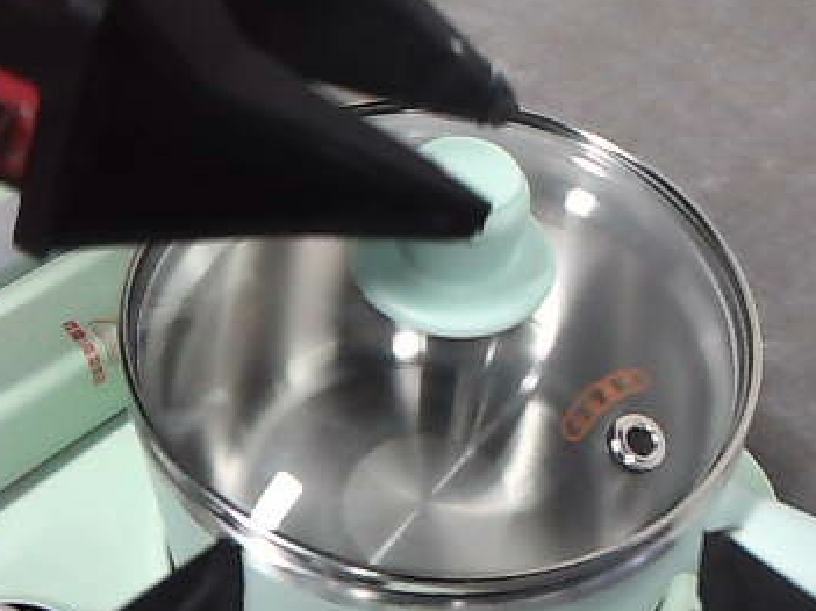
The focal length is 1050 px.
Query: What's the approach distance from the fingertips to the lid knob?
(a) 57.4 cm
(b) 19.8 cm
(c) 11.6 cm
(d) 33.7 cm
Result: c
Query: How far sideways must you move the gripper to be aligned with the lid knob?
Result: 0.4 cm to the left
